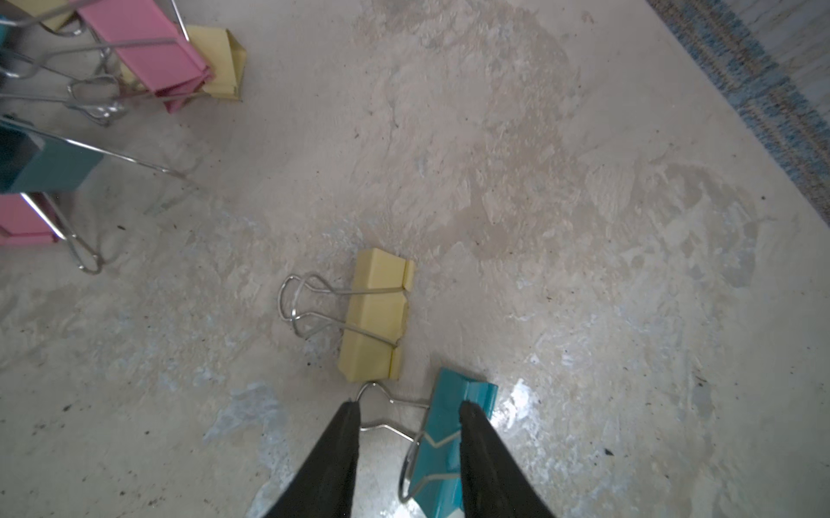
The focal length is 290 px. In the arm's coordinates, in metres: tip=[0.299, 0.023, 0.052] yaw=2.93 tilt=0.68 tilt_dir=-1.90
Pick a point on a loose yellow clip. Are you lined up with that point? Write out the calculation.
Loose yellow clip: at (377, 323)
Spot straight below the gripper: (403, 393)
Gap right in the image: about -0.012 m
Gap up in the image: about 0.029 m
Image right, in the arm's axes = (cos(yaw), sin(yaw)) = (cos(2.93), sin(2.93)) = (-0.978, 0.210)
Image up, in the arm's axes = (-sin(yaw), cos(yaw)) = (-0.210, -0.978)
Move = gap right * image right + gap up * image up = -0.012 * (-0.978, 0.210) + 0.029 * (-0.210, -0.978) = (0.006, -0.031) m
Target = tip + move = (0.299, 0.023) + (0.006, -0.031) = (0.305, -0.008) m
Distance to move = sqrt(0.006^2 + (-0.031)^2) = 0.032 m
Lined up (within 0.02 m)? 0.032 >= 0.02, so no
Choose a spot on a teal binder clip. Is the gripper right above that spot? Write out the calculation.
Teal binder clip: at (449, 430)
Spot straight below the gripper: (403, 393)
Gap right in the image: about 0.020 m
Gap up in the image: about -0.011 m
Image right, in the arm's axes = (cos(yaw), sin(yaw)) = (cos(2.93), sin(2.93)) = (-0.978, 0.210)
Image up, in the arm's axes = (-sin(yaw), cos(yaw)) = (-0.210, -0.978)
Move = gap right * image right + gap up * image up = 0.020 * (-0.978, 0.210) + (-0.011) * (-0.210, -0.978) = (-0.017, 0.015) m
Target = tip + move = (0.299, 0.023) + (-0.017, 0.015) = (0.282, 0.038) m
Distance to move = sqrt((-0.017)^2 + 0.015^2) = 0.023 m
Lined up (within 0.02 m)? 0.023 >= 0.02, so no
